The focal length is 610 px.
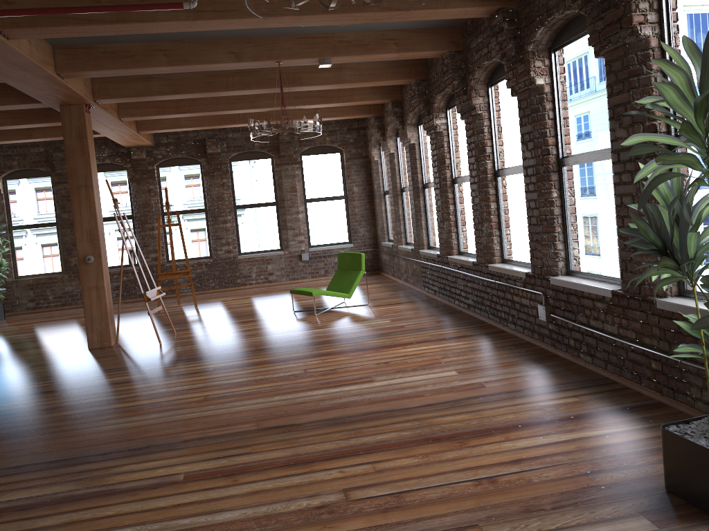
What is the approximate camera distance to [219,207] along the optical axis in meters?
12.7

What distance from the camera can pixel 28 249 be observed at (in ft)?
40.3

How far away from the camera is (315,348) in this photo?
660cm

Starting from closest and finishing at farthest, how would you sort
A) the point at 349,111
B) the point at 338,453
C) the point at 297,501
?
the point at 297,501 → the point at 338,453 → the point at 349,111

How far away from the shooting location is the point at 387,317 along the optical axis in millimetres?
8046

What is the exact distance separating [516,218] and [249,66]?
3.33m

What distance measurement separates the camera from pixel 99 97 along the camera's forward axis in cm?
769

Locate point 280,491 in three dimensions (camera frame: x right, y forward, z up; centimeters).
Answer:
(-40, 329, -137)

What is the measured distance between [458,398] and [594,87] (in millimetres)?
2650

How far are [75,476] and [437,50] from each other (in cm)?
542

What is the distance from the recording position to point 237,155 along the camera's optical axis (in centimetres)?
1287

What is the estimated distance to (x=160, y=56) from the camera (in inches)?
251

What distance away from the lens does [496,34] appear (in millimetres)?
5601

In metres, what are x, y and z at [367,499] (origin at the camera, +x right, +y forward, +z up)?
(0.06, 3.11, -1.33)

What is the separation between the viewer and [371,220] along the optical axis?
13.2 metres

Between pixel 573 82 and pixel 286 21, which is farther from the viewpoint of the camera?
pixel 573 82

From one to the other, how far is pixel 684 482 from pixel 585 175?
9.27ft

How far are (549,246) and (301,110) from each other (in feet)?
9.28

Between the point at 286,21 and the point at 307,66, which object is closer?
the point at 286,21

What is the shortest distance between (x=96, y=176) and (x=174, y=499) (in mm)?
5622

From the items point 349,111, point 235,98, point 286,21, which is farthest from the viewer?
point 349,111

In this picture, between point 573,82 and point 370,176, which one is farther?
point 370,176

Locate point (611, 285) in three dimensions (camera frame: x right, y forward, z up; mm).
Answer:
(1978, 4717, -375)
